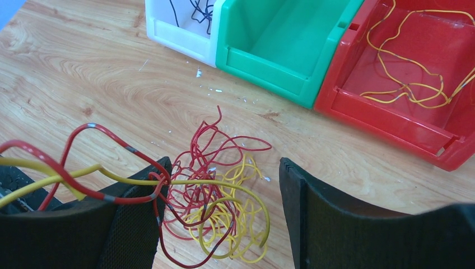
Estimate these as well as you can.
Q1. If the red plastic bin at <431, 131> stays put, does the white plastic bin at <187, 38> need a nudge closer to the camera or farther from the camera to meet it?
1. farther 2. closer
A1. 2

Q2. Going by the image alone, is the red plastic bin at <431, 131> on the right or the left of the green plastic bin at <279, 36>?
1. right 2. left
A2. 1

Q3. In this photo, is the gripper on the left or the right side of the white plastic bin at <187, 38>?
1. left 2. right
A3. 2

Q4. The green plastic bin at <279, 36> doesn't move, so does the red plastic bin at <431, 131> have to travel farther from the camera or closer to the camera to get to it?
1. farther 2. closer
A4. 1

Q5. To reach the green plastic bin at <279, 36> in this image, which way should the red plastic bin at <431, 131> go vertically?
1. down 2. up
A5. 2

